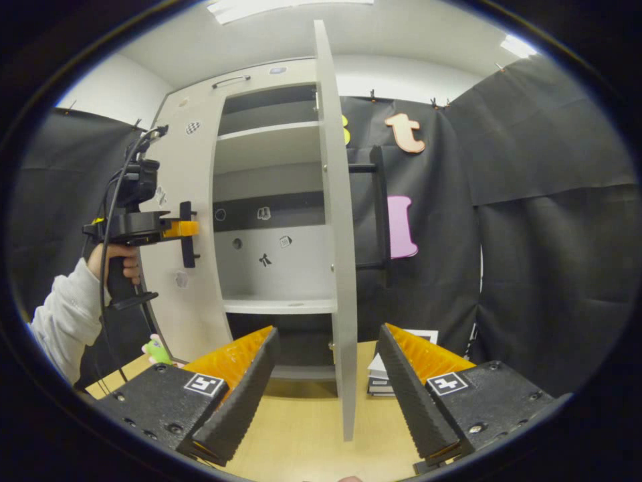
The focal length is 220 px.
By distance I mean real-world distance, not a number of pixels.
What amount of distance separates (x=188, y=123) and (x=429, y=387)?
0.660m

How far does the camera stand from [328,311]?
40.4cm

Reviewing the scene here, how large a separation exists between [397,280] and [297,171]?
664 millimetres

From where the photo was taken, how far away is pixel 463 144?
0.853 metres

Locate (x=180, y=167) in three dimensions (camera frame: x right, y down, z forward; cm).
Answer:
(-33.0, -20.0, 39.8)

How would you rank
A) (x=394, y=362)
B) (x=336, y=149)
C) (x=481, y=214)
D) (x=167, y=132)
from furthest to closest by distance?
(x=481, y=214)
(x=167, y=132)
(x=336, y=149)
(x=394, y=362)

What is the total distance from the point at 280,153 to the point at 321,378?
2.177 ft

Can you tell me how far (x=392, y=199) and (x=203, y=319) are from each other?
0.855 meters

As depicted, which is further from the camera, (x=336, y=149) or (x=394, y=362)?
(x=336, y=149)

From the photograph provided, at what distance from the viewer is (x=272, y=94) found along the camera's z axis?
0.424 metres

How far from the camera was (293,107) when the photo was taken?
1.644 feet

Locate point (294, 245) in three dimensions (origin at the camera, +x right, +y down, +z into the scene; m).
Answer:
(-0.081, 0.015, 0.648)

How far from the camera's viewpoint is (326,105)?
141mm

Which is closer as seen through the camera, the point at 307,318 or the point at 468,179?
the point at 307,318

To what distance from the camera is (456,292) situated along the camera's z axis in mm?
901

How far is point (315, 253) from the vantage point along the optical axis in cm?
64.7

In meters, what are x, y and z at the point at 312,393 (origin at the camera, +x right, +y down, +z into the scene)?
(-0.025, 0.469, 0.444)

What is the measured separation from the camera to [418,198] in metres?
0.899

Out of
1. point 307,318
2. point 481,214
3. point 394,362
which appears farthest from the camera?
point 481,214

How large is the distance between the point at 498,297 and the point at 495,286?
0.070 meters

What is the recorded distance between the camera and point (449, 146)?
89.3 centimetres

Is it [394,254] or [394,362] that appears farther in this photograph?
[394,254]

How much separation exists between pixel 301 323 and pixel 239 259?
0.310 m
